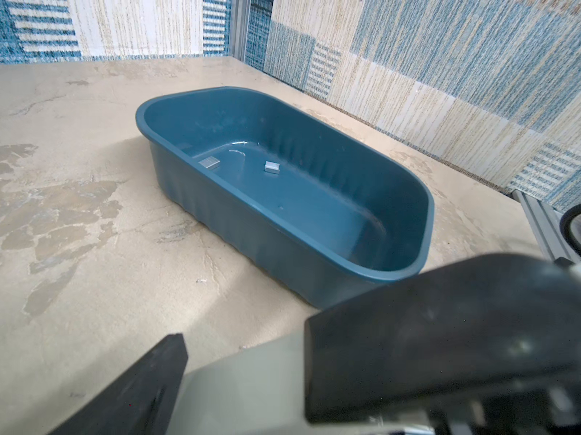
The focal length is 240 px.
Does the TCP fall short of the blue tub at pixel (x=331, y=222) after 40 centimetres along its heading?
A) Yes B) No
B
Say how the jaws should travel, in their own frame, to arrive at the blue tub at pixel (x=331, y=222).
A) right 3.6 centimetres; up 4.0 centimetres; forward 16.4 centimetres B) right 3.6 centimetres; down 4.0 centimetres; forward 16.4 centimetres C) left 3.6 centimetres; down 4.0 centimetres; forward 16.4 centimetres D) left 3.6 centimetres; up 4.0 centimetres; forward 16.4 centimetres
B
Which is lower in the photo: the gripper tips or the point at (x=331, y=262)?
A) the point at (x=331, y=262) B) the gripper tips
B
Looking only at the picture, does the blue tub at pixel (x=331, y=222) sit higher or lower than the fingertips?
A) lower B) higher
B
